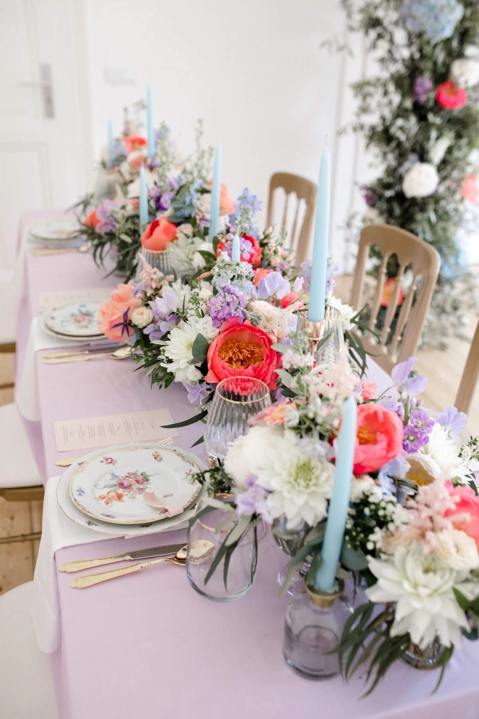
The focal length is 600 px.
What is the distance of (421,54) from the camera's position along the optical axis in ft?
9.41

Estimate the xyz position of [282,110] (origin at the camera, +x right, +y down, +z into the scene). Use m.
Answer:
(0.27, -1.59, 3.82)

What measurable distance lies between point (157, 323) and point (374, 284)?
9.76 ft

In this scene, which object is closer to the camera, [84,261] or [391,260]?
[84,261]

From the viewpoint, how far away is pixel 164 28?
11.1ft

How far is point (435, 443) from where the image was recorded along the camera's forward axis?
2.69ft

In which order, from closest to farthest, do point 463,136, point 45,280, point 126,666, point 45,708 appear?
point 126,666
point 45,708
point 45,280
point 463,136

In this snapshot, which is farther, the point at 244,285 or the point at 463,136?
the point at 463,136

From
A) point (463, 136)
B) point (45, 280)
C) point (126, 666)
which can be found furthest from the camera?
point (463, 136)

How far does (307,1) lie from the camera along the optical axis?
141 inches

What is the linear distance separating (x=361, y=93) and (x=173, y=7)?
119 cm

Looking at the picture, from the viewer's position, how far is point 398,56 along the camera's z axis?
3596mm

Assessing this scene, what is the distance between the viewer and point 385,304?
11.2 ft

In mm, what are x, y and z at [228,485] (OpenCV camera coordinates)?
(-14, 157, 747)

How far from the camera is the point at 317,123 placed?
394 centimetres

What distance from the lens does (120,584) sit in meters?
0.83

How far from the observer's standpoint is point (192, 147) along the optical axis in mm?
3797

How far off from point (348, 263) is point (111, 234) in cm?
281

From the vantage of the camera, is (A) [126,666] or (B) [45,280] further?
(B) [45,280]

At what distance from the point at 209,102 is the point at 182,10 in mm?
512

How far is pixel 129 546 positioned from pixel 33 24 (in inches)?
130

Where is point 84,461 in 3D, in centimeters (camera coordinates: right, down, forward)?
(-27, 18, 103)

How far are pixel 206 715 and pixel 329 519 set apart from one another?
26cm
